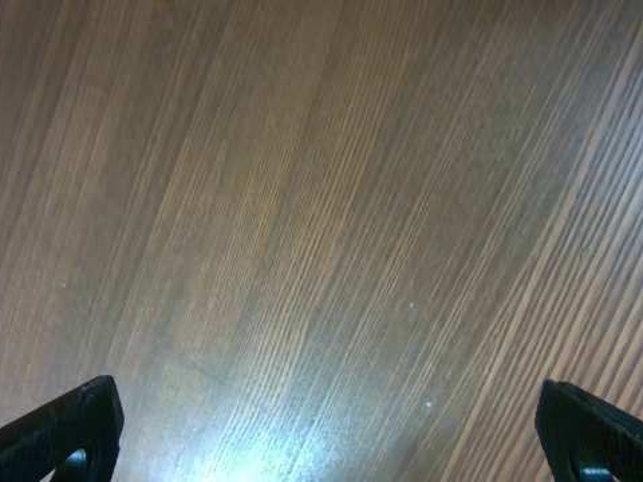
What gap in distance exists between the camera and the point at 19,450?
0.066 metres

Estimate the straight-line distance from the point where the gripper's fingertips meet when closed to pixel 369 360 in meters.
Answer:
0.207

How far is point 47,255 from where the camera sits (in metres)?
0.368

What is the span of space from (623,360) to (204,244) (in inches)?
11.28

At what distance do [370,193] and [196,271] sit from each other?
143 millimetres

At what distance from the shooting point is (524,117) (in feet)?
0.854

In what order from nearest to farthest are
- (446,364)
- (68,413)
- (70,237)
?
(68,413)
(446,364)
(70,237)

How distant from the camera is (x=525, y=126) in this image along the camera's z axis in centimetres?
26.0

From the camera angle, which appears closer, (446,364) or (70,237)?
(446,364)

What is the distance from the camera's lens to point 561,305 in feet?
0.850

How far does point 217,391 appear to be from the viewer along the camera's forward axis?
329mm

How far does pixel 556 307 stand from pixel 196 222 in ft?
0.827

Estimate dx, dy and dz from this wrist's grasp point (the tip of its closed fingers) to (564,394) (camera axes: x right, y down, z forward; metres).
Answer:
(0.044, -0.004, -0.011)

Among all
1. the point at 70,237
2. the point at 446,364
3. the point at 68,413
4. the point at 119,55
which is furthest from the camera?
the point at 70,237

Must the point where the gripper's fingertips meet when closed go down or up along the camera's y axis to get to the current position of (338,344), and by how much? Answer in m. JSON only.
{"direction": "down", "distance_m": 0.037}

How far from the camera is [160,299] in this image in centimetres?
33.9

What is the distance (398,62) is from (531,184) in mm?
115

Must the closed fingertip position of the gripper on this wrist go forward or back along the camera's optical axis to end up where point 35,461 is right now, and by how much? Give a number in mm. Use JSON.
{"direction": "back", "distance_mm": 25}

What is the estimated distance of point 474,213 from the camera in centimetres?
27.1

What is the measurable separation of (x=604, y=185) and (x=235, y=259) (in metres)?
0.246

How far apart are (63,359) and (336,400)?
0.771 ft

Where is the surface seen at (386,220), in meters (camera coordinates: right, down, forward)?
(0.043, -0.014, 0.287)

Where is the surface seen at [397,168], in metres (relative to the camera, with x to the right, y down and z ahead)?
(0.050, -0.048, 0.283)

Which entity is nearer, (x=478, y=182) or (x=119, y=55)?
(x=478, y=182)

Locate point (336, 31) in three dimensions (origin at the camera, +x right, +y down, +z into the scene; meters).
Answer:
(0.011, -0.141, 0.291)

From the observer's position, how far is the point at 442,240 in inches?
10.91

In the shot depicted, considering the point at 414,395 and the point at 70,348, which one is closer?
the point at 414,395
